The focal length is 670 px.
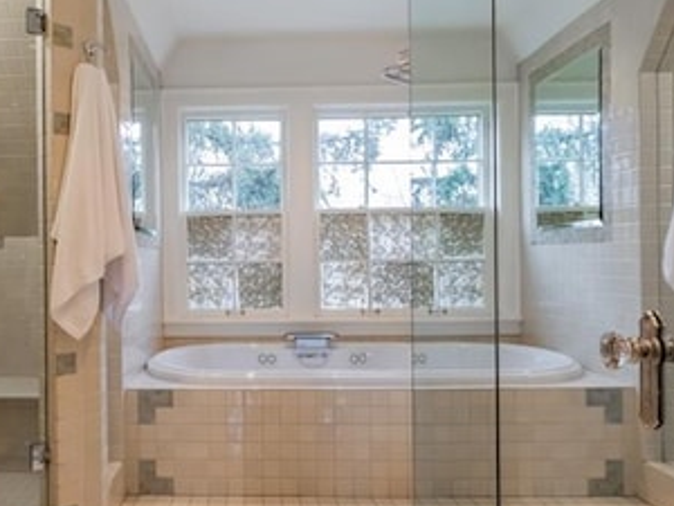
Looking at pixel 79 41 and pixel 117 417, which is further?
pixel 117 417

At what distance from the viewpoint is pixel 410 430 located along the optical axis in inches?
125

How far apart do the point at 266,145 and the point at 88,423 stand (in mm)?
2502

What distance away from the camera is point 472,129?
248 cm

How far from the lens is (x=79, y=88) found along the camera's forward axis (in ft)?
7.94

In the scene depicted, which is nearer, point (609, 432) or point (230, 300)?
point (609, 432)

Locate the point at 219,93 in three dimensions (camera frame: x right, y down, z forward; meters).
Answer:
(-0.80, -1.05, 4.37)

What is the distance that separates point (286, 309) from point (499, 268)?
2170 mm

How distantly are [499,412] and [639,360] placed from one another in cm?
84

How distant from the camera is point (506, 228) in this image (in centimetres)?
260

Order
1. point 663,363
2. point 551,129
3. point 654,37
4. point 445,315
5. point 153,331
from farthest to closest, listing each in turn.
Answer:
point 153,331 → point 445,315 → point 551,129 → point 654,37 → point 663,363

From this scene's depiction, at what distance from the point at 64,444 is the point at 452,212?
2.58m

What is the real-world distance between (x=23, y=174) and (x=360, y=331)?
2509 mm

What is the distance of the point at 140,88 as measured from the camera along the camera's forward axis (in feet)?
12.1

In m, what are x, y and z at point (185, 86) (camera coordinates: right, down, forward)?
(-1.01, -1.10, 4.32)

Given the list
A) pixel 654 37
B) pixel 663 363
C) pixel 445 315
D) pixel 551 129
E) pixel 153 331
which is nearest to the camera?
pixel 663 363

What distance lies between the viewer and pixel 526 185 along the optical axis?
7.70 ft

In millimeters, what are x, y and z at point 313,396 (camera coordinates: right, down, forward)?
(-127, 666, 3130)

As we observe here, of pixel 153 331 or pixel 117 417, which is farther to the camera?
pixel 153 331

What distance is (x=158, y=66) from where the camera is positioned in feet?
13.7

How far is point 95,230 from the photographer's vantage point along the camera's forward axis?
241 centimetres

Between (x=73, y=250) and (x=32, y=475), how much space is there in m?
0.87

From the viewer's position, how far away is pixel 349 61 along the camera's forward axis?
4503mm
